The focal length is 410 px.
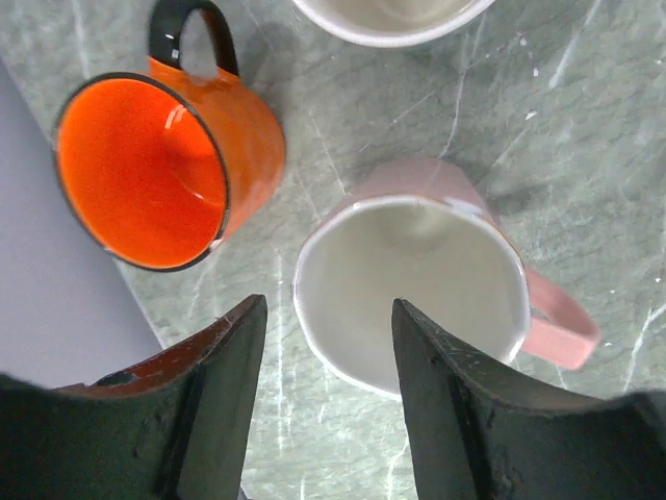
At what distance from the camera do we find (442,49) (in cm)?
20.8

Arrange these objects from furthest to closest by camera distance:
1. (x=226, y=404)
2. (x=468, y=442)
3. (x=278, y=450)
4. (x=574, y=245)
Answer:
1. (x=278, y=450)
2. (x=574, y=245)
3. (x=226, y=404)
4. (x=468, y=442)

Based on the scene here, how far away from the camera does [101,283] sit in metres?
0.335

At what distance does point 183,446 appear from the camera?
0.074 meters

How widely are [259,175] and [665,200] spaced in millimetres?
212

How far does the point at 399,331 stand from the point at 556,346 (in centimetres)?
6.3

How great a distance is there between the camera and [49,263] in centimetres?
30.1

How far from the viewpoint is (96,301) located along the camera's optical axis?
329 millimetres

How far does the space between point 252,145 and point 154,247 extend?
73 millimetres

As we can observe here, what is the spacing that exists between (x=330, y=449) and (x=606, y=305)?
23.7cm

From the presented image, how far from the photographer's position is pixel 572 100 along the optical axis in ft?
0.668

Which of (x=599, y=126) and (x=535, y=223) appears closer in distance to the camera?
(x=599, y=126)

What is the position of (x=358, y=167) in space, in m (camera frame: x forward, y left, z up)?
(0.242, -0.016, 0.051)

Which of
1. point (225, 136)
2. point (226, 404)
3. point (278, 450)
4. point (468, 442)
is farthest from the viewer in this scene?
point (278, 450)

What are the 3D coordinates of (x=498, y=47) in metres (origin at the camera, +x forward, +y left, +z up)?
(0.202, -0.084, 0.103)

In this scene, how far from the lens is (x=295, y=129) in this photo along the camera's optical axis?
0.793ft

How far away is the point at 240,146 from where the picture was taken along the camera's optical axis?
0.184 meters

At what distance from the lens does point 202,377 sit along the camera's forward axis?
0.082m

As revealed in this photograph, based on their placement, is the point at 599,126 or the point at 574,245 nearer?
the point at 599,126

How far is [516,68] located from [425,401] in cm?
17.9

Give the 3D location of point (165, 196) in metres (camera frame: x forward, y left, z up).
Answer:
(0.243, 0.099, 0.034)

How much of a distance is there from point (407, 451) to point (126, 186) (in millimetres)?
280
